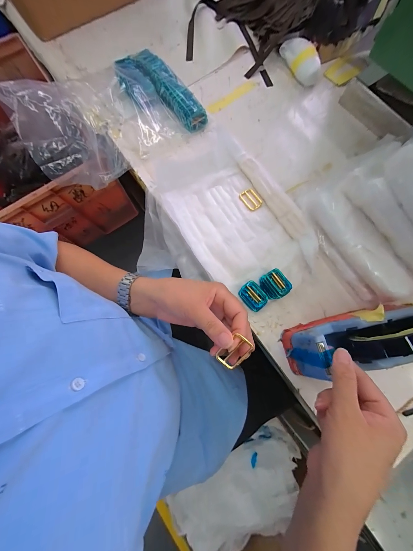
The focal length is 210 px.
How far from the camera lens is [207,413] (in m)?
0.41

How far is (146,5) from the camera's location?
556mm

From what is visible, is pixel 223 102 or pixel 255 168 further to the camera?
pixel 223 102

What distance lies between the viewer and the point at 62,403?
171 mm

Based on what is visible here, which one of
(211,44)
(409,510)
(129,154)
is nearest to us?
(409,510)

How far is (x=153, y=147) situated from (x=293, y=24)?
0.44m

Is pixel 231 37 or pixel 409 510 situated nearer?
pixel 409 510

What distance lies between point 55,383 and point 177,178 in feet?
1.22

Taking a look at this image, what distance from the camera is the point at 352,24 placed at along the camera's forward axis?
1.481ft

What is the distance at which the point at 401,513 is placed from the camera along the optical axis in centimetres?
29.8

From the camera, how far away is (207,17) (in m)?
0.53

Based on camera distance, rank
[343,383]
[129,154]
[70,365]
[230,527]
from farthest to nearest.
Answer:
[230,527] → [129,154] → [343,383] → [70,365]

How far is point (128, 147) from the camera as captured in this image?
447 mm

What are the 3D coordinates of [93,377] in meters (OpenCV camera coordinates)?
(-0.109, 0.098, 0.203)

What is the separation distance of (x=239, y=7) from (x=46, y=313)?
0.84m

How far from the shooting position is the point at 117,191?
39.37 inches

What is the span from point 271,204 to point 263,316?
0.710 ft

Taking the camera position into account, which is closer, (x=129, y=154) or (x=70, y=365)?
(x=70, y=365)

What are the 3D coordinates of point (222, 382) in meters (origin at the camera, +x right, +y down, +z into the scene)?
(0.034, 0.231, 0.454)

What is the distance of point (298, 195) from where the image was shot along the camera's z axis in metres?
0.41

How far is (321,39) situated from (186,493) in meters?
1.23

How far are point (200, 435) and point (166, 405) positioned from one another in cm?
14.8

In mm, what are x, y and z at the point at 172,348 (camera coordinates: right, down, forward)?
(-57, 121, 351)
